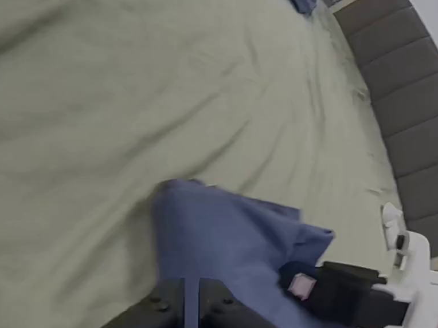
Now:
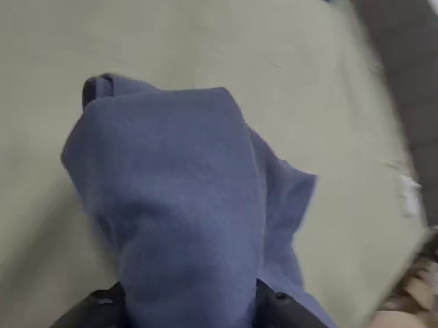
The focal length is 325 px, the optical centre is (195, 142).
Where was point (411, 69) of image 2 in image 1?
[400, 93]
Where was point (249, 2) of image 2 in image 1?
out of view
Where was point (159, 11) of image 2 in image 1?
out of view
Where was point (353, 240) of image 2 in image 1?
hidden
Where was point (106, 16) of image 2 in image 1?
out of view
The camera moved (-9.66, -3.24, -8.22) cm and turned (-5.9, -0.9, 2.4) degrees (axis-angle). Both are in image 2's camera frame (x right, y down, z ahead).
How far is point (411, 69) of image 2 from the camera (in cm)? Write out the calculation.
In image 1: (400, 93)
Lens distortion: too large to triangulate
Depth by eye ≈ 112.6 cm
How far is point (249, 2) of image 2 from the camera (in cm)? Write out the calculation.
In image 1: out of view, so can't triangulate
Depth by eye ≈ 43.7 cm
